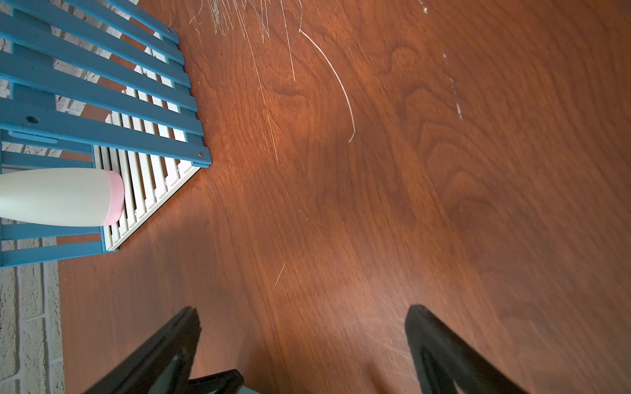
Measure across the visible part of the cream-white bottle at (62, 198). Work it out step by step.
Physical span ≈ 7.7 cm
Edge pixels: (62, 168), (62, 225)
Apparent span = 225 - 168 = 57 px
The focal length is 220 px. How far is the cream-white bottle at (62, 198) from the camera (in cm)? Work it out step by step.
Distance = focal length · physical span / apparent span = 220 · 7.7 / 57 = 29.7 cm
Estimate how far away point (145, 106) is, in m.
0.23
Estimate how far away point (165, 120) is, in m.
0.24
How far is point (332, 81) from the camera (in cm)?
19.0
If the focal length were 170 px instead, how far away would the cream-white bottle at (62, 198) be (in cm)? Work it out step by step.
Distance = focal length · physical span / apparent span = 170 · 7.7 / 57 = 23.0 cm
